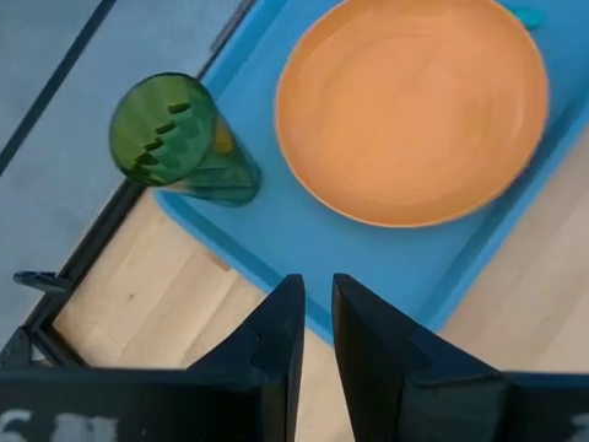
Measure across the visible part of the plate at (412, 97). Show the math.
True span ~ 24.9 cm
Opposite edges: (275, 113), (546, 113)
Apparent span = 546 - 275 = 271 px
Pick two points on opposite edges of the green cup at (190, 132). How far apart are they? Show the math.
True span ~ 8.1 cm
Opposite edges: (175, 192), (202, 86)
Apparent span = sqrt((202 - 175)**2 + (192 - 86)**2) = 109 px
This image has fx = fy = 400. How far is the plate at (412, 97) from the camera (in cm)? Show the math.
Distance from the camera = focal length * true span / apparent span = 400 * 24.9 / 271 = 36.8 cm
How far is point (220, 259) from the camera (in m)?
0.440
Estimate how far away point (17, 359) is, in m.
0.462
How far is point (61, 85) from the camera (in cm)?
169.0
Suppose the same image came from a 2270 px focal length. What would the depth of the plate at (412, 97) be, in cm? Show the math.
Distance from the camera = focal length * true span / apparent span = 2270 * 24.9 / 271 = 208.6 cm
